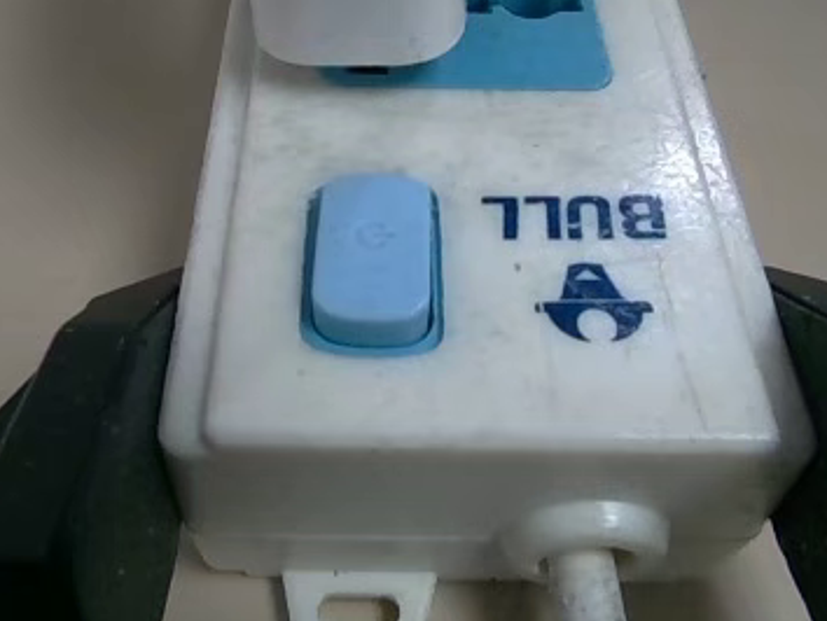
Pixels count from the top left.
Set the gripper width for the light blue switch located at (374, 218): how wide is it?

1.1 centimeters.

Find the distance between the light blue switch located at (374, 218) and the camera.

8.8 centimeters.

